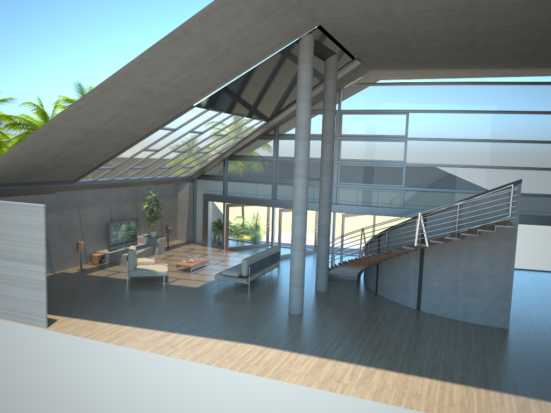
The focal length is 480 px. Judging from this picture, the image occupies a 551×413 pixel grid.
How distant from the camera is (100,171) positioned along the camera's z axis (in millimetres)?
14554

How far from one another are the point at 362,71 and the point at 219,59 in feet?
24.4

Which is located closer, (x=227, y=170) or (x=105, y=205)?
(x=105, y=205)

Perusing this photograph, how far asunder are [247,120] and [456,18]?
760 centimetres

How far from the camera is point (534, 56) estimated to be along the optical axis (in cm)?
1385

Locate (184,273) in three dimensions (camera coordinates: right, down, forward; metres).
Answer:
(-3.02, 2.24, 15.82)

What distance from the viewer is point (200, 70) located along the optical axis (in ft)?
35.6

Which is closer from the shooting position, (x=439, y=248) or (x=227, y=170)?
(x=439, y=248)

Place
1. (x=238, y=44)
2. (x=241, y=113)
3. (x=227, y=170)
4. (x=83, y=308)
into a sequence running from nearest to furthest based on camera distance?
1. (x=238, y=44)
2. (x=83, y=308)
3. (x=241, y=113)
4. (x=227, y=170)

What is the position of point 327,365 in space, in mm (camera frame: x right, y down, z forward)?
(1000, 3063, 9194)

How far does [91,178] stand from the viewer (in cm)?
1485

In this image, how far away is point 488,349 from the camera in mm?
10234

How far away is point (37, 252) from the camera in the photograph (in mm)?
10495

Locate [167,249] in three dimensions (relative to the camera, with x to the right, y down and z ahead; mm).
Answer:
(-4480, 1776, 19813)

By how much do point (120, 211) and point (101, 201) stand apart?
108 centimetres

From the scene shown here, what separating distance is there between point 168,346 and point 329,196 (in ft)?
21.2

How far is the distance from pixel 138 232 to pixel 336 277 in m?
8.38

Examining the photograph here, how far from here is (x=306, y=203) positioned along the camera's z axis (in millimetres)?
11913

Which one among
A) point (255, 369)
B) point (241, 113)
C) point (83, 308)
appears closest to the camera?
point (255, 369)

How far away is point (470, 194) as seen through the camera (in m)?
16.6

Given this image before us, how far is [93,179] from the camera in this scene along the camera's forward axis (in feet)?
49.4

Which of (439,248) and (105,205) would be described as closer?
(439,248)

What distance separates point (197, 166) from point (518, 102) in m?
11.9
